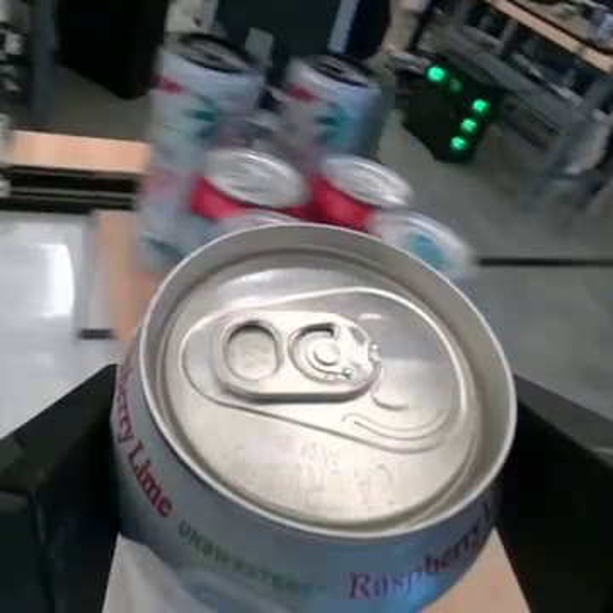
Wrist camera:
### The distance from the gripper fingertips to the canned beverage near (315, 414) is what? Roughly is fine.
1 in

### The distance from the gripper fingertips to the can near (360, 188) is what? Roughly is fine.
9 in

